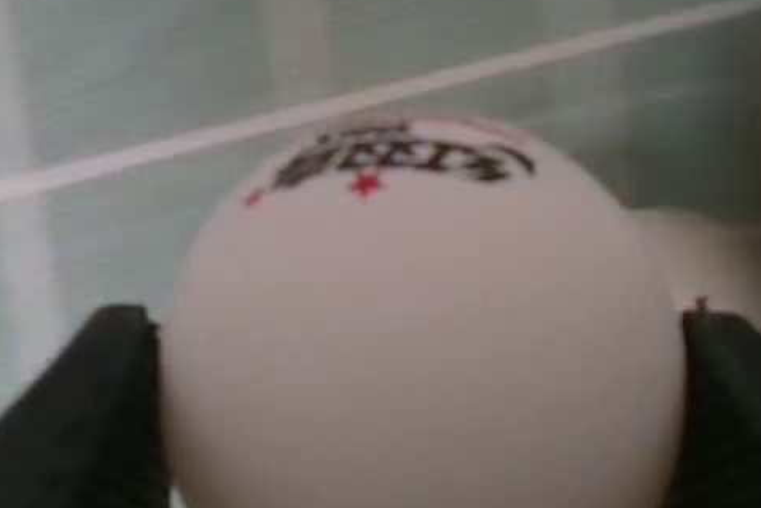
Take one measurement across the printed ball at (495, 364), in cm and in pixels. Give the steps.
True span ≈ 3.9 cm
Endpoints: (163, 364), (683, 364)
Apparent span = 683 - 163 = 520 px
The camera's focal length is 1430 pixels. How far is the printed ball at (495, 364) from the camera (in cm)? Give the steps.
Distance = focal length × true span / apparent span = 1430 × 3.9 / 520 = 10.7 cm
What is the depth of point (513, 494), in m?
0.099
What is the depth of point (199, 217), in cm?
22.0
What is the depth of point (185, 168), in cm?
21.9
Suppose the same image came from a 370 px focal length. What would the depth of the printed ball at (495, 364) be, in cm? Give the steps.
Distance = focal length × true span / apparent span = 370 × 3.9 / 520 = 2.8 cm
